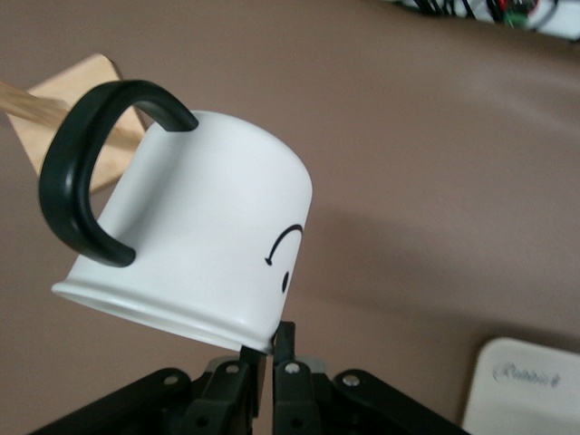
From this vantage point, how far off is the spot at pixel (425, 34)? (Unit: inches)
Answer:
18.6 inches.
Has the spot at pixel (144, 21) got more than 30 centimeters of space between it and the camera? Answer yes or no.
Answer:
Yes.
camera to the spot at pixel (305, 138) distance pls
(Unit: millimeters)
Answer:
481 millimeters.
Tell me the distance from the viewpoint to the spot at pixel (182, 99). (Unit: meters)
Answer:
0.484 meters.
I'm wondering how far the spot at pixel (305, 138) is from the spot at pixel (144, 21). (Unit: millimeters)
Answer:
277 millimeters.
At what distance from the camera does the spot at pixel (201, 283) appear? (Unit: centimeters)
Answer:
11.6 centimeters.
